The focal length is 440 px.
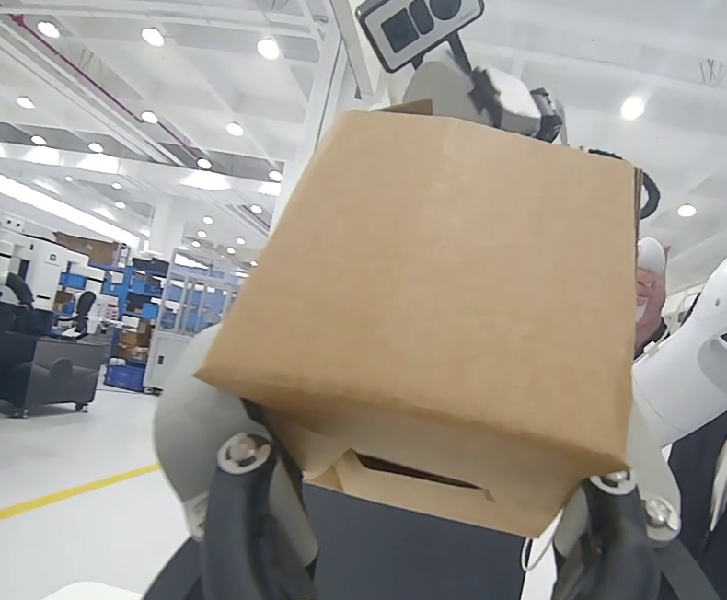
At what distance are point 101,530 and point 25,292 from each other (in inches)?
104.57

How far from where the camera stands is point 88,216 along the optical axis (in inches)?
266.51

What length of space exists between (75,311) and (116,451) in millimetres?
1607

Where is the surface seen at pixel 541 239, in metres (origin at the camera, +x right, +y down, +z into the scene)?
(0.039, -0.014, 0.095)

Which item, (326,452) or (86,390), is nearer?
(326,452)

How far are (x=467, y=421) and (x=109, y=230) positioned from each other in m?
7.623

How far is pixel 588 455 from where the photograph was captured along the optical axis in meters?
0.071

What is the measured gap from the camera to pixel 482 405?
7.6 centimetres

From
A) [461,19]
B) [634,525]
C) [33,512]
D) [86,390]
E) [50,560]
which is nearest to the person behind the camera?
[634,525]

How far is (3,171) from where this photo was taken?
6728mm

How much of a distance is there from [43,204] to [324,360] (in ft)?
26.293

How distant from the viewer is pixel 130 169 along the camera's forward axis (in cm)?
669.1

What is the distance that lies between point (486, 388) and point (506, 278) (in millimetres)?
25

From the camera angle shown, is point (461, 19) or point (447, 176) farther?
point (461, 19)

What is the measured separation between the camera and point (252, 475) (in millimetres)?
83

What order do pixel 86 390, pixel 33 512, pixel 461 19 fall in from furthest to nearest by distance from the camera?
pixel 86 390, pixel 33 512, pixel 461 19

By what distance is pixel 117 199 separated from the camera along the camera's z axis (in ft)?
22.454

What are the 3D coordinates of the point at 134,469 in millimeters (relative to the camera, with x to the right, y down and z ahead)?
(-1593, 1178, 3155)

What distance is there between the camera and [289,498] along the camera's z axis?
87 millimetres

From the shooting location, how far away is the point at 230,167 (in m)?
6.742

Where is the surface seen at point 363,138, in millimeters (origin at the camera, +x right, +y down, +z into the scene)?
(0, -40, 117)

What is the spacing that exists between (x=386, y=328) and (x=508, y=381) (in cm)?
2.5
